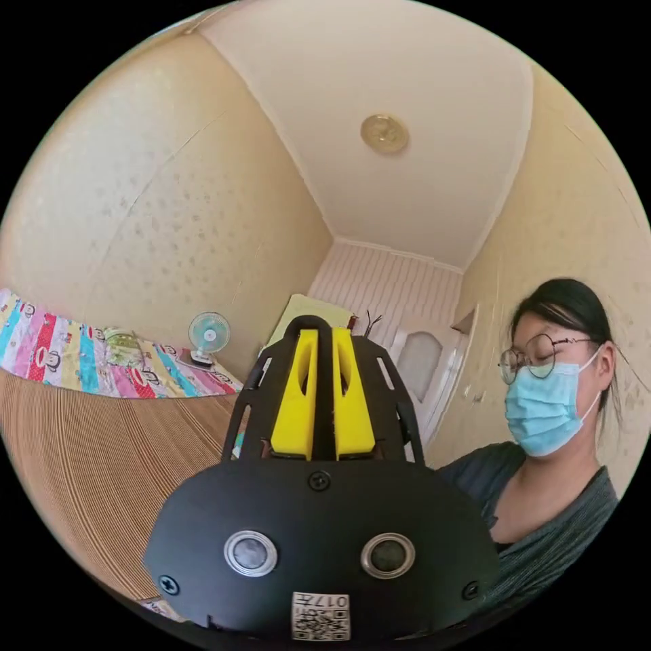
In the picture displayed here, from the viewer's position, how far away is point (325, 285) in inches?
146.99

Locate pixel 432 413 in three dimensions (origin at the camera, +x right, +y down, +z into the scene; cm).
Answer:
(166.0, 130.4, 264.7)

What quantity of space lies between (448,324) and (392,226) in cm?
197.6

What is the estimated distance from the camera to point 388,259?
3.561 m

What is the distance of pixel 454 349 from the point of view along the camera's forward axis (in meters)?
2.799

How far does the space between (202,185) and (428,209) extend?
2.952 m

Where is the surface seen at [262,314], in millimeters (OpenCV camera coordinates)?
(-1058, -280, 2910)

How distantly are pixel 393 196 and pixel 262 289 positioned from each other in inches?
96.02

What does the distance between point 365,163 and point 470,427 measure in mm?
3129

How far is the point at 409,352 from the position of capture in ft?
9.908

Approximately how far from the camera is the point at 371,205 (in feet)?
8.804

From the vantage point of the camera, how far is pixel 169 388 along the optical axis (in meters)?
1.058

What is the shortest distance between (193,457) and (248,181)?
269.6 centimetres

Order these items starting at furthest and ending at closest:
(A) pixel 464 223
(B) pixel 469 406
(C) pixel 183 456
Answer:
(A) pixel 464 223 → (B) pixel 469 406 → (C) pixel 183 456

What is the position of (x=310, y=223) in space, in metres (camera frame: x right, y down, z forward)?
(-0.335, -1.956, 3.097)

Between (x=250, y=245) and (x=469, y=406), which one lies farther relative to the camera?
(x=250, y=245)

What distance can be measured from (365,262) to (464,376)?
9.255 ft

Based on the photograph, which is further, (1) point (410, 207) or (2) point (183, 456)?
(1) point (410, 207)

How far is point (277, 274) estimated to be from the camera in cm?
288.1

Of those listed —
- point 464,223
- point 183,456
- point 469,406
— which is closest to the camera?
point 183,456

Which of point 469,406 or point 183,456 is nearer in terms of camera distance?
point 183,456

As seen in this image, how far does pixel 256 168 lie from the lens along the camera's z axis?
5.763ft

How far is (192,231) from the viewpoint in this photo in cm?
149.8
